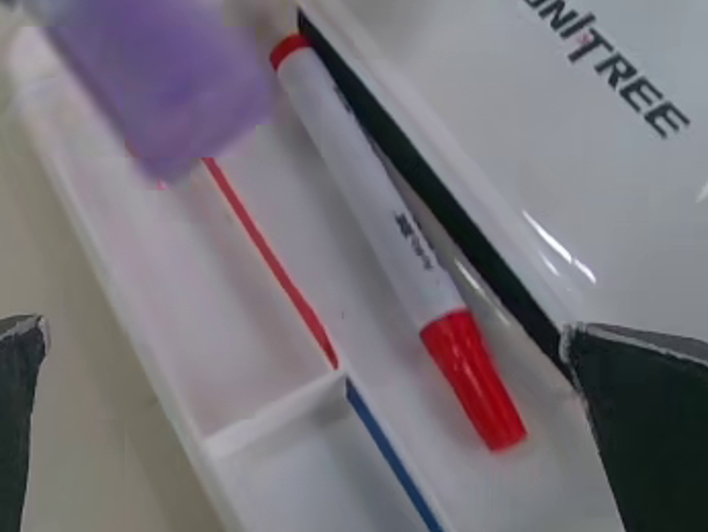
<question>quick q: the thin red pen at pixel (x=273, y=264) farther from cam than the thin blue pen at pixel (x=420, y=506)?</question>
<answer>Yes.</answer>
